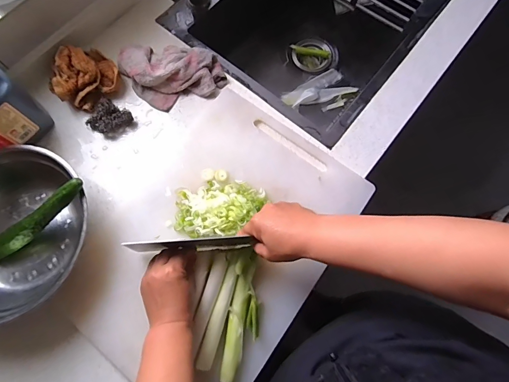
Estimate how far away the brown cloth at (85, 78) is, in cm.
65.7
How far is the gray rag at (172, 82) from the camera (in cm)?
67.0
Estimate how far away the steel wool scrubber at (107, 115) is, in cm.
65.0
